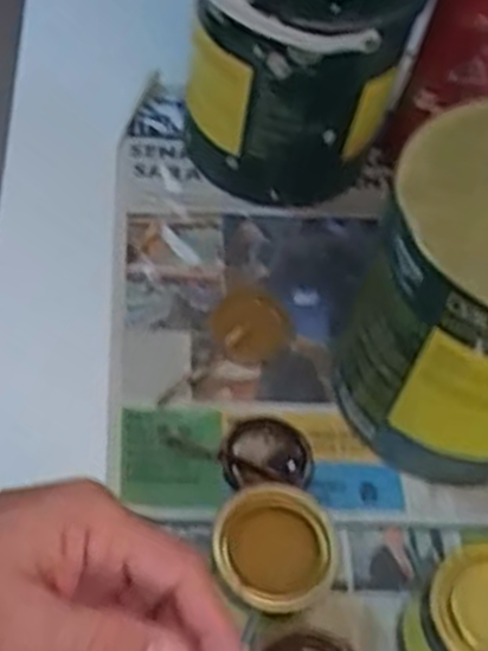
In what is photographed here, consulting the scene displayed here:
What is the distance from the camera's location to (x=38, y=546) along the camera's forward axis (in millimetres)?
329

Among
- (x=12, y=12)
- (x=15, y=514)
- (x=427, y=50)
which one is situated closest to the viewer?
(x=15, y=514)

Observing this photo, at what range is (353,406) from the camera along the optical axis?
626 mm

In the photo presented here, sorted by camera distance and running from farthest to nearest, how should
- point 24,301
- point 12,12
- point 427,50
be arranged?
point 12,12 > point 24,301 > point 427,50

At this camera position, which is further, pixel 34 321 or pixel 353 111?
pixel 34 321

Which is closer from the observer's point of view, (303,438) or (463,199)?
(463,199)

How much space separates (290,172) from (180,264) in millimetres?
110

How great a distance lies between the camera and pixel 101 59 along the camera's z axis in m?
0.891

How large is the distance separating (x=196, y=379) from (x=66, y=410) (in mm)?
621

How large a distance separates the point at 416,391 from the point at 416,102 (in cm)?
24.6

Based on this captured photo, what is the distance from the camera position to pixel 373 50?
1.914ft

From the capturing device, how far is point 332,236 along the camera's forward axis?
28.25 inches

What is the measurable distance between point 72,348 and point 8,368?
0.424ft

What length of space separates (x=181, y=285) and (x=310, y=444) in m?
0.155

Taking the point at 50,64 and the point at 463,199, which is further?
the point at 50,64

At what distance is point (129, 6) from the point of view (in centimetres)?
81.1

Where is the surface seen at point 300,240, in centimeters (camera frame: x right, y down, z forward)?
(4.3, -6.5, 70.4)

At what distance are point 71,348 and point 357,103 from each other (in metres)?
0.633

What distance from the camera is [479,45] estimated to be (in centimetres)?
62.1

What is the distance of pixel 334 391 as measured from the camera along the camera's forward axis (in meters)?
0.653

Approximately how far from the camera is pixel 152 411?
24.55 inches

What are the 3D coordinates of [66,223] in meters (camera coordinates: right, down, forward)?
(-0.207, -0.120, 1.046)

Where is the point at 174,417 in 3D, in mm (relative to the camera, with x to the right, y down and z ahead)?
(-47, 62, 613)
